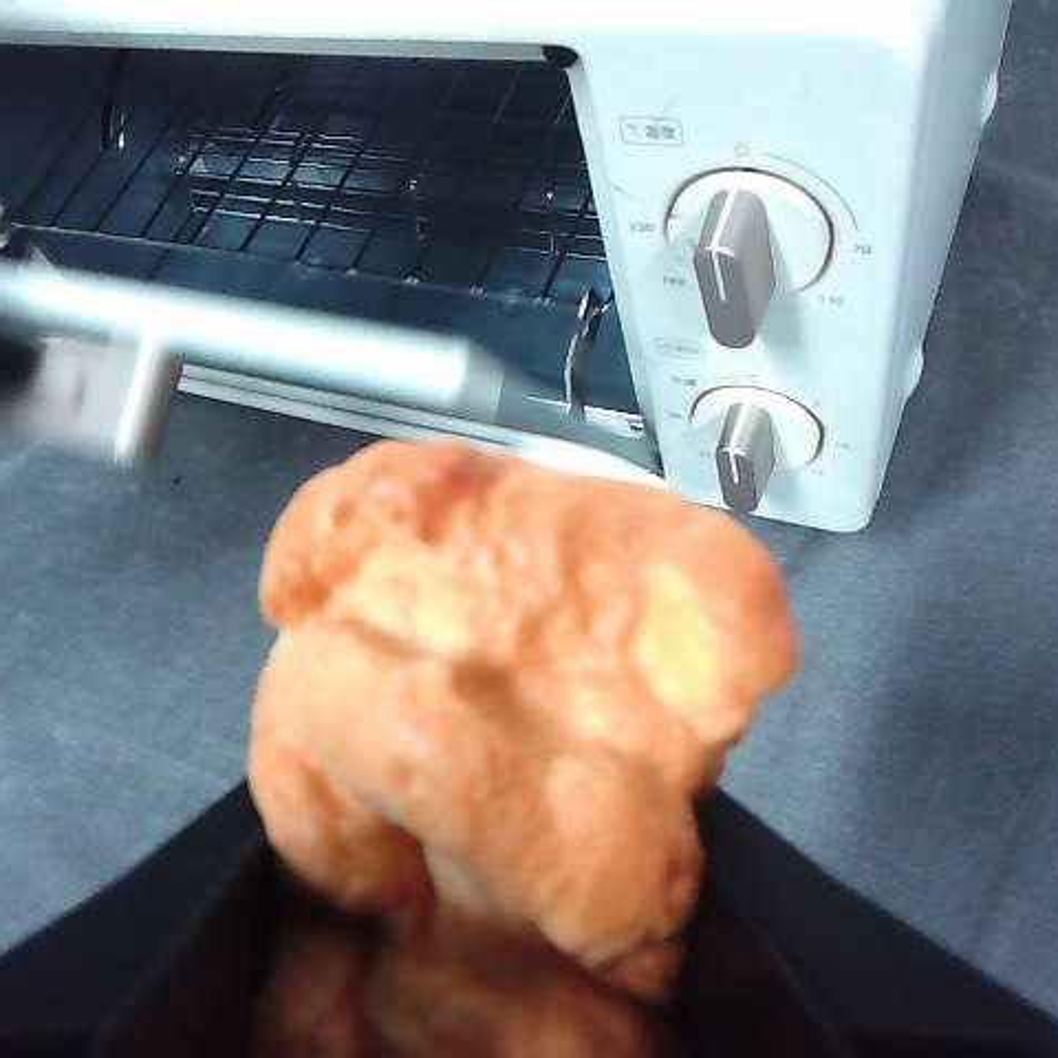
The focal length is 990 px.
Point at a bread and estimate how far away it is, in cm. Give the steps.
Position in the image: (521, 664)
Edges: (277, 642), (721, 761)
Span in pixels = √((721 - 277)² + (761 - 642)²) = 460 px
Real span ≈ 4.5 cm
Distance from the camera = focal length × real span / span in pixels = 990 × 4.5 / 460 = 9.7 cm
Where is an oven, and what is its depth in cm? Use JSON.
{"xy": [803, 89], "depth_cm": 18.3}
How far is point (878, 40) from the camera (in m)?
0.170
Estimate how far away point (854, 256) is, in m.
0.213
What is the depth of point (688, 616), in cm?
9.4
